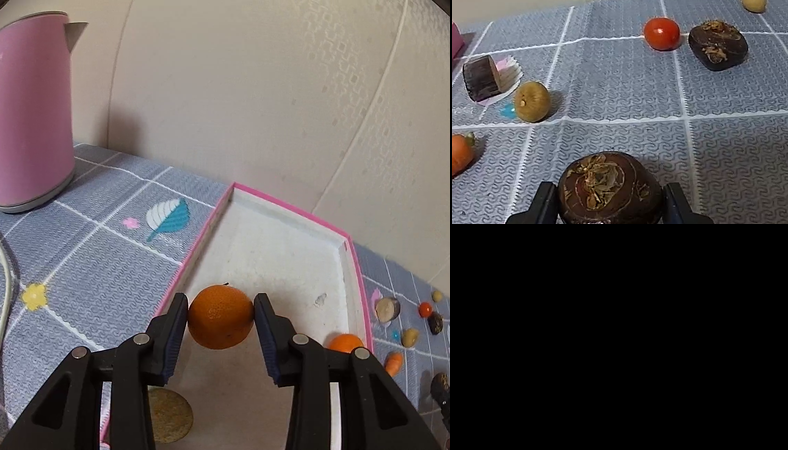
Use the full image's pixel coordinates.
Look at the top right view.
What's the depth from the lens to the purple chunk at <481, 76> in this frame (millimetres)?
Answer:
209 millimetres
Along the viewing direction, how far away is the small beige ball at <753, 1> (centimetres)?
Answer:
26.1 centimetres
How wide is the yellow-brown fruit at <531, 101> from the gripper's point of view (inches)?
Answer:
1.0 inches
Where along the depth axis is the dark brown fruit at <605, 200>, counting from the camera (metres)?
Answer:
0.104 metres
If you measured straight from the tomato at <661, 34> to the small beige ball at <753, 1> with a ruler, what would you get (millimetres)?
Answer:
126 millimetres
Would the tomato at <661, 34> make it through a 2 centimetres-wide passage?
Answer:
No
